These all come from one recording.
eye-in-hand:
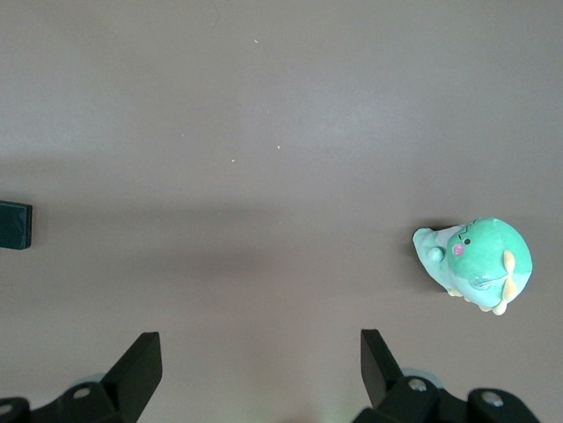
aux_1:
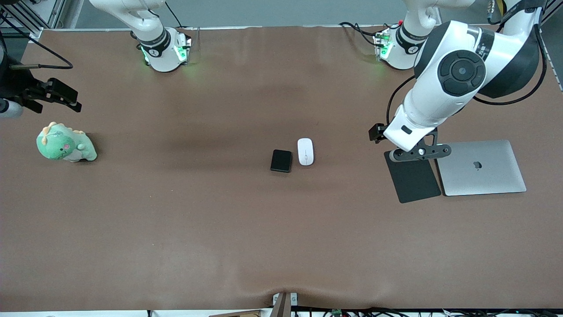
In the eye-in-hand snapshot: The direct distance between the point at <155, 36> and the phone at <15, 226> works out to four hundred twenty millimetres.
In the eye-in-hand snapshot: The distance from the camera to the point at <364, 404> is six hundred sixty-nine millimetres.
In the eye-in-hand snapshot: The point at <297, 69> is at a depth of five hundred seventy-five millimetres.
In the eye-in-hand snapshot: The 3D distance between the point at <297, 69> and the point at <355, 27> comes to one hundred eighteen millimetres.
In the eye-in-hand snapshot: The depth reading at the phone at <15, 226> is six hundred ten millimetres.
